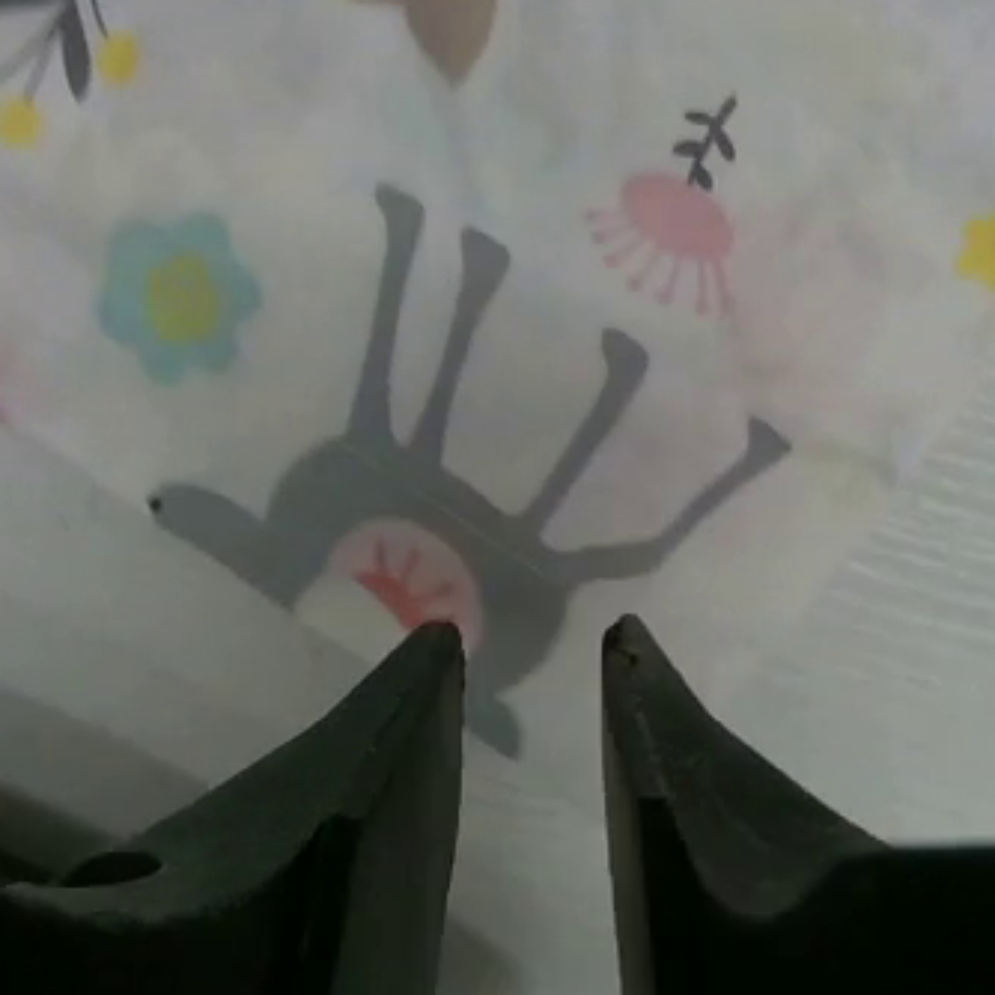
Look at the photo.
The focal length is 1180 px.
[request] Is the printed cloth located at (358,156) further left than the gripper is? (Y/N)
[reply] Y
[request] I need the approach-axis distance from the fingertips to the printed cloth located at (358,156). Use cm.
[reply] Approximately 6.7 centimeters.
